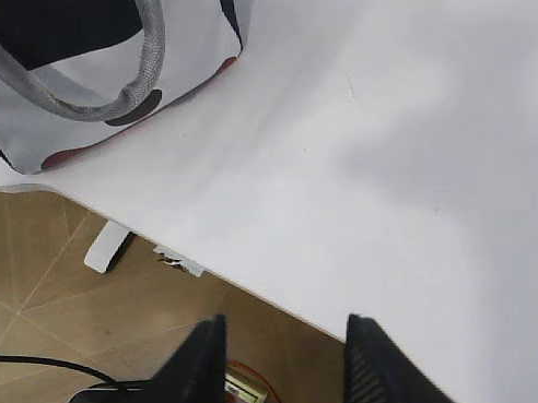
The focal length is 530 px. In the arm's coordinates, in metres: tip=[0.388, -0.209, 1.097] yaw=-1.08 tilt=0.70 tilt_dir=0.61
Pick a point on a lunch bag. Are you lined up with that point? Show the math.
Lunch bag: at (100, 76)
Where the gripper would land if lowered straight down: (322, 384)
Offset right in the picture ≈ -0.150 m
Offset up in the picture ≈ 0.217 m
Picture right, in the arm's axes = (cos(yaw), sin(yaw)) = (cos(-1.08), sin(-1.08)) = (0.471, -0.882)
Picture up, in the arm's axes = (-sin(yaw), cos(yaw)) = (0.882, 0.471)
Move = offset right · picture right + offset up · picture up = -0.150 · (0.471, -0.882) + 0.217 · (0.882, 0.471) = (0.121, 0.235) m
Goal = tip + move = (0.388, -0.209) + (0.121, 0.235) = (0.509, 0.026) m
Length of the move = √(0.121² + 0.235²) = 0.264 m
Lined up (within 0.02 m)? 0.264 ≥ 0.02, so no
